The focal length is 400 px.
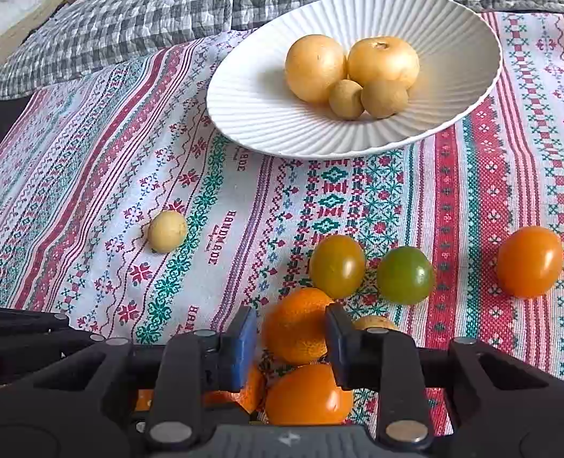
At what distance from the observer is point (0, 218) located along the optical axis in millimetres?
371

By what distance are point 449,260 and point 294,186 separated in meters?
0.109

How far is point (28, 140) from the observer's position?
468 millimetres

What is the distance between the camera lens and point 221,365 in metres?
0.104

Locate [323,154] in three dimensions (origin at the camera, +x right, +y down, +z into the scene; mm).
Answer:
(21, -39, 206)

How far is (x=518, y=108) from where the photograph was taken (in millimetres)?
228

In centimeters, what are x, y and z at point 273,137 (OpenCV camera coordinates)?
(-0.5, -5.6, 24.3)

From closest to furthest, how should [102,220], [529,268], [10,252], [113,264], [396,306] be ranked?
[529,268], [396,306], [113,264], [102,220], [10,252]

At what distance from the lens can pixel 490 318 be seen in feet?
0.537

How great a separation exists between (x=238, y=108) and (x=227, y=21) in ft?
0.642

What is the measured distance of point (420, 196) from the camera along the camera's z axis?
0.216 m

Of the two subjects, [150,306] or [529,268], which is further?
[150,306]

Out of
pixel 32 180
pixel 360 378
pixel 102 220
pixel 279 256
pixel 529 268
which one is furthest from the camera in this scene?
pixel 32 180

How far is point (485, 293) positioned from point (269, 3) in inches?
14.24

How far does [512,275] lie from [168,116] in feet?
0.985

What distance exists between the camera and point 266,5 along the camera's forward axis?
38.4 centimetres

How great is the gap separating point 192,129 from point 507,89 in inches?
9.86

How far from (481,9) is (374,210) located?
0.224 metres

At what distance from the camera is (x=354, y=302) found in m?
0.198

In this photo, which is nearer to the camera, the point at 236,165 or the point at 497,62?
the point at 497,62

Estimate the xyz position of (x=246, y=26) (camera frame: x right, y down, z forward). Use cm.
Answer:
(-4.0, -22.4, 40.2)

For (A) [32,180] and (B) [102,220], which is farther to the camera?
(A) [32,180]

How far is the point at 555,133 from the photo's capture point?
0.677 feet
